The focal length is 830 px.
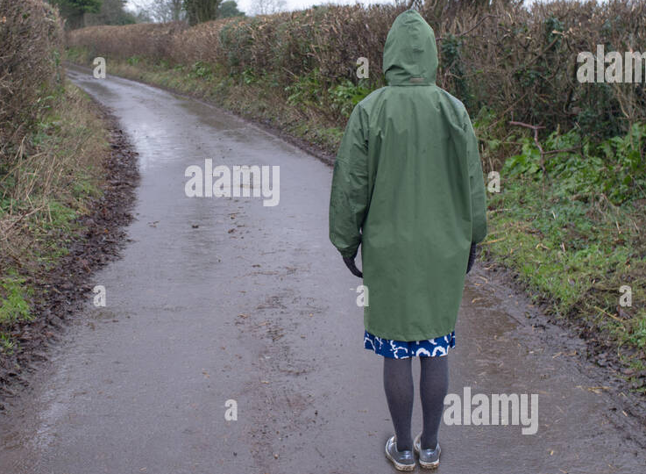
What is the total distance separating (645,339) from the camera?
5746 mm

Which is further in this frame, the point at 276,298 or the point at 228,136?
the point at 228,136

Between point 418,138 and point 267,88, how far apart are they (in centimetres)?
1625

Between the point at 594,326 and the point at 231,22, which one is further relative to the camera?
the point at 231,22

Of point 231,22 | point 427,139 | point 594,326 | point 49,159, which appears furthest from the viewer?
point 231,22

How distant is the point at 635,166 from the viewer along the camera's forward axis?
839cm

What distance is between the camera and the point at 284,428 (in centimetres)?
461

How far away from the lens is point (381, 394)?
201 inches

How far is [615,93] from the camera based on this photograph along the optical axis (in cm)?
880

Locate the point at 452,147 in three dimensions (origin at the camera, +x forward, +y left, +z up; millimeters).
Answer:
(3987, -605, 424)

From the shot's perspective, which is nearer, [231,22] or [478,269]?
[478,269]

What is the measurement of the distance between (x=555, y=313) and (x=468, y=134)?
296 centimetres

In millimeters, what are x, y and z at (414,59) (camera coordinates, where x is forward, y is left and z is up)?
(3978, -426, 841)

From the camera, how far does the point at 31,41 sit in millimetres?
11121

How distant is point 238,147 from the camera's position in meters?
15.1

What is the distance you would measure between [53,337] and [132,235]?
10.7 ft

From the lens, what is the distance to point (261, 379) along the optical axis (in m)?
5.28

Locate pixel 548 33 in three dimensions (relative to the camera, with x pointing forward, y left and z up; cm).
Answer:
(1012, -265, 241)

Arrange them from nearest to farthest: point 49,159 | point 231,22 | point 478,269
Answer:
point 478,269 < point 49,159 < point 231,22

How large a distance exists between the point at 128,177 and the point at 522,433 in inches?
360

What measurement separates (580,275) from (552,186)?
258 cm

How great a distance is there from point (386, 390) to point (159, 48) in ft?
96.7

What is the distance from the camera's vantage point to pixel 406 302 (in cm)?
398
